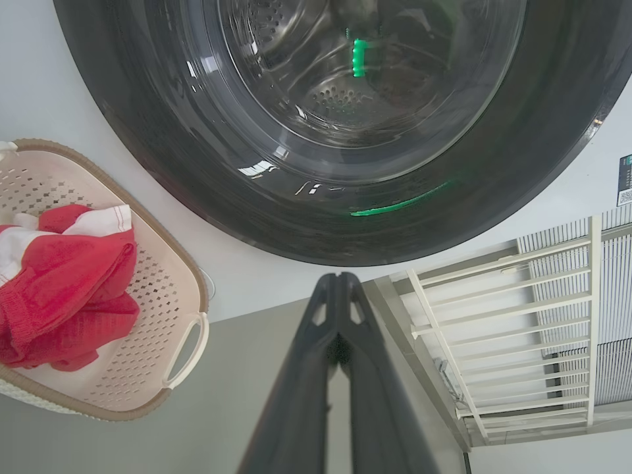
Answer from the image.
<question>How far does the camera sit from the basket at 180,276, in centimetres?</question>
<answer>49.5 cm</answer>
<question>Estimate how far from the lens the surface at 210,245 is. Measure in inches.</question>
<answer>18.7 in</answer>
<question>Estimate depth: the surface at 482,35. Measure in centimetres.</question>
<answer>30.3 cm</answer>
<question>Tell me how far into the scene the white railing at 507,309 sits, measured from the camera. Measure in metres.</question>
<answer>1.635 m</answer>
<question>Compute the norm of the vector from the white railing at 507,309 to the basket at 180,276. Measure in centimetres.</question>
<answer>171.9 cm</answer>
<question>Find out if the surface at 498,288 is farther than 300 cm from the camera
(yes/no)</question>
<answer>No</answer>
